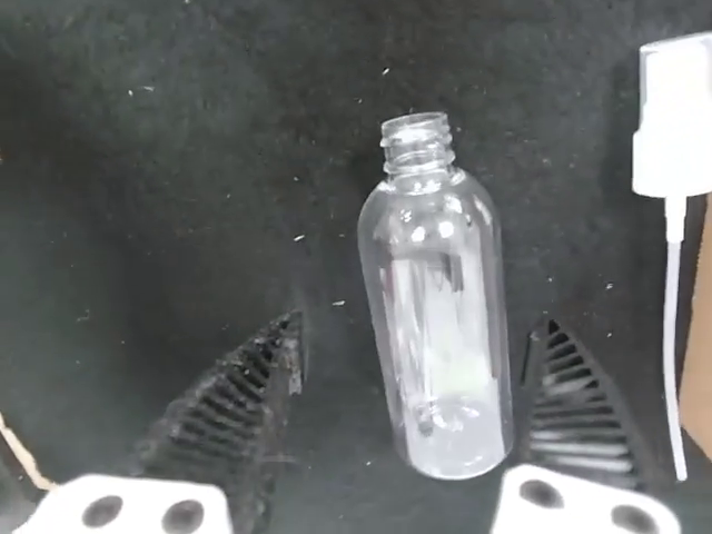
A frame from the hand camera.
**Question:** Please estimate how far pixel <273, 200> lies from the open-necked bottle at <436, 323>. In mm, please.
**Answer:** About 66mm.

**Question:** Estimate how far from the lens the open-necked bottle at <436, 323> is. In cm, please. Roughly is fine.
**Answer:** Estimated at 15cm.

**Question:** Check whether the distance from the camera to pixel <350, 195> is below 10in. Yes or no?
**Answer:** yes

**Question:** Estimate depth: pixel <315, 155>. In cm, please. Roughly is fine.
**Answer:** Close to 16cm.

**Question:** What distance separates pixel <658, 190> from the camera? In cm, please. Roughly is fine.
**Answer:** Depth: 15cm.

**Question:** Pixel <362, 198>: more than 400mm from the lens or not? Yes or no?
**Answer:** no

